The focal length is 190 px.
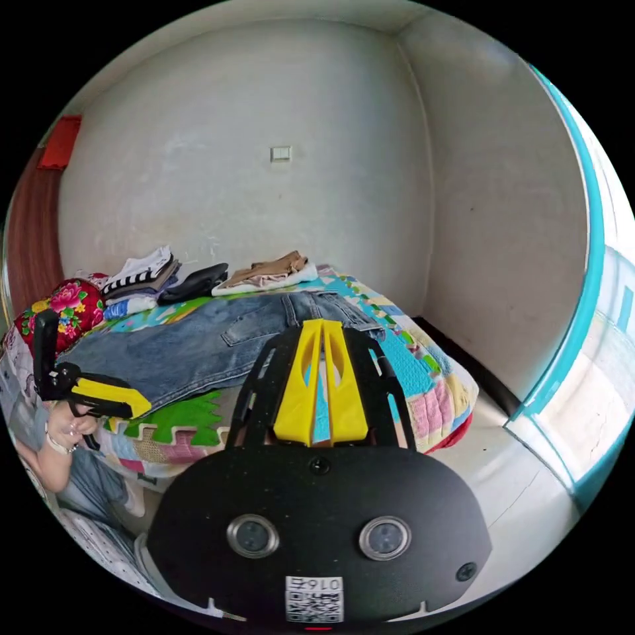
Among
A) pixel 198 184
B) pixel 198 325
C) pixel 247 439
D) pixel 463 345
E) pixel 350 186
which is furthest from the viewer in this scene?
pixel 463 345

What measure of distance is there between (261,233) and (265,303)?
0.851m

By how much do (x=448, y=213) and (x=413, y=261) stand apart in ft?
1.918

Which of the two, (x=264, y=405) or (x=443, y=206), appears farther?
(x=443, y=206)

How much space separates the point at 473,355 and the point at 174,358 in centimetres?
204.9

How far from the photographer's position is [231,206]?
104.9 centimetres

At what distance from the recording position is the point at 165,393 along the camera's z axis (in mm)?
296

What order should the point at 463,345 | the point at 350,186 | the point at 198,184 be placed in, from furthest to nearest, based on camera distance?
the point at 463,345
the point at 350,186
the point at 198,184

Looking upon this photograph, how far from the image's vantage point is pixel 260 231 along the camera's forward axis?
1191 mm

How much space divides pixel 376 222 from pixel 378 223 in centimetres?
2.2

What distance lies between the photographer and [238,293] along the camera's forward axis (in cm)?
91.5

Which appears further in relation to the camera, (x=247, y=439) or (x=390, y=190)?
(x=390, y=190)

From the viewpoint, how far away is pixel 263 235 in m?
1.208

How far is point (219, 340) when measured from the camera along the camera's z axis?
1.515 feet

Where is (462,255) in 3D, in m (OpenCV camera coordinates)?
(1.249, -0.604, 1.289)

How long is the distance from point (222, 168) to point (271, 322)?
1.233 meters

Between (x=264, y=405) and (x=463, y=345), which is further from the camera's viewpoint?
(x=463, y=345)

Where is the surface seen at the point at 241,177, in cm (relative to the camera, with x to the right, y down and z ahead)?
(-53.2, -99.4, 96.7)

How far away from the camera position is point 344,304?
1.896ft

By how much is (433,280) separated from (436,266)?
0.154 m

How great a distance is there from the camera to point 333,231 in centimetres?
132.2

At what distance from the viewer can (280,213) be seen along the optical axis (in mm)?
1165

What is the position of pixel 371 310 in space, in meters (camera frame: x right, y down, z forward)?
(0.176, -0.049, 0.628)
